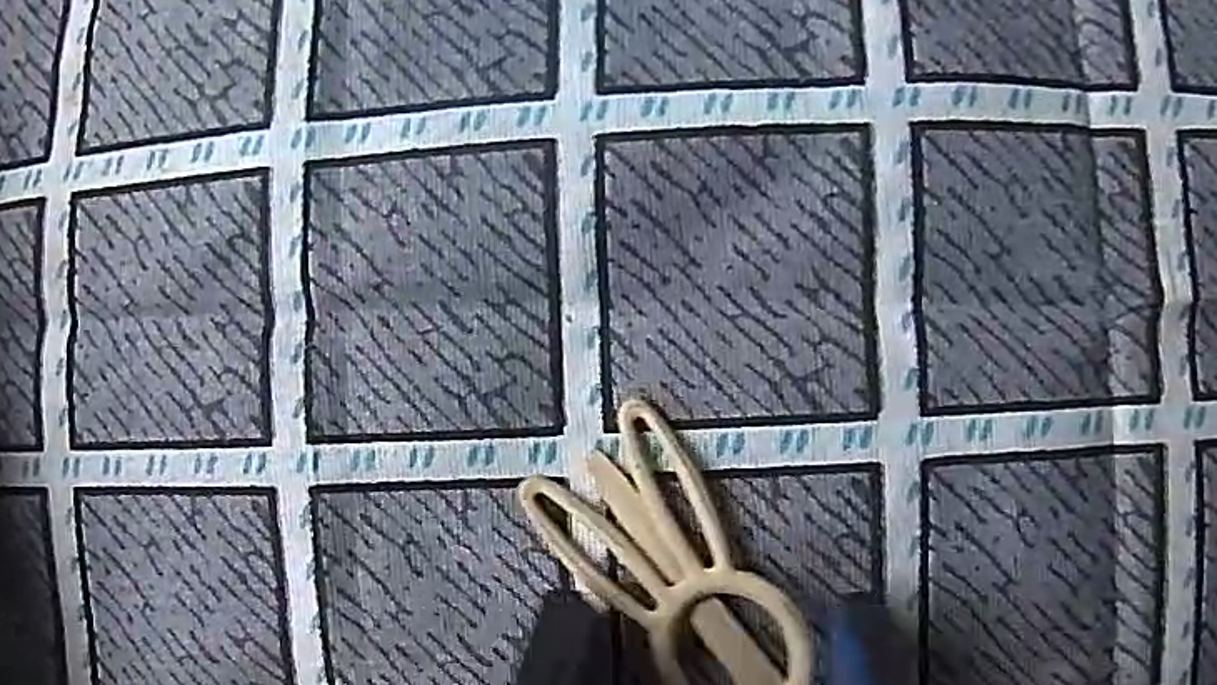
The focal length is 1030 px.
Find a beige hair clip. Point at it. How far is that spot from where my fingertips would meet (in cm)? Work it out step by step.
Where the fingertips would meet: at (713, 626), depth ≈ 13.1 cm
Beige hair clip: at (681, 570), depth ≈ 12.7 cm
Forward = object depth − fingertip depth = 12.7 − 13.1 = -0.4 cm
Right of the fingertips ≈ -0.4 cm
Down from the fingertips ≈ -0.8 cm
Straight-line distance = √(forward² + right² + down²) = √((-0.4)² + (-0.4)² + (-0.8)²) = 1.0 cm
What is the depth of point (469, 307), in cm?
12.9
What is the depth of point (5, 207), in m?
0.130
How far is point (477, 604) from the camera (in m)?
0.129
